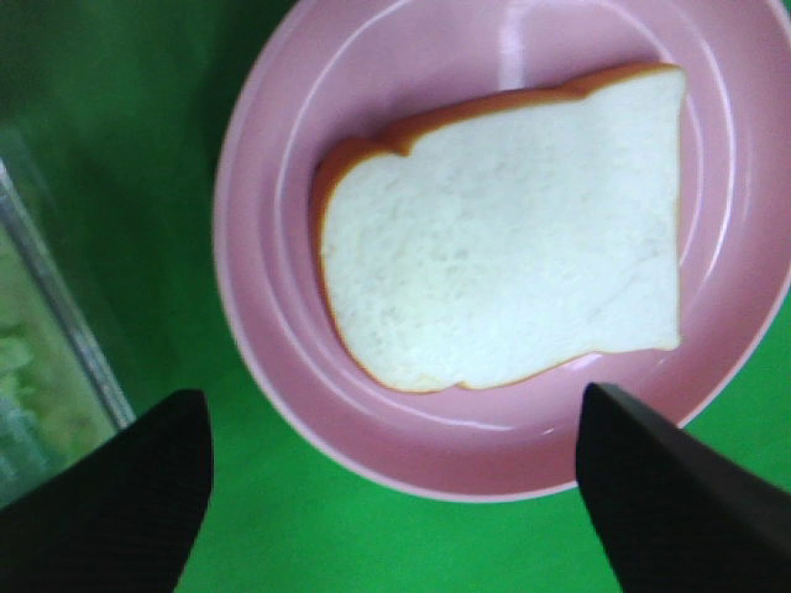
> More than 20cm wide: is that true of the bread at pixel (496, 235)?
No
